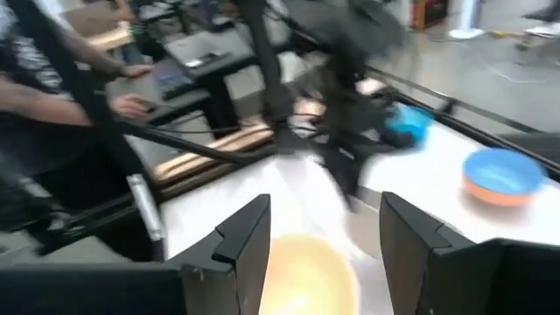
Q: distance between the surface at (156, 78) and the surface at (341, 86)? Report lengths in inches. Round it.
43
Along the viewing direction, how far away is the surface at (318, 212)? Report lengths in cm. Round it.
58
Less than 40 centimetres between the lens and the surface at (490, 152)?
No
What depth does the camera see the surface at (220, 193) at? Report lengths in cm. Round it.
70
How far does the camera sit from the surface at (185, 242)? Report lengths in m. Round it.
0.60
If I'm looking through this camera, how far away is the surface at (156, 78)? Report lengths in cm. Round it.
121
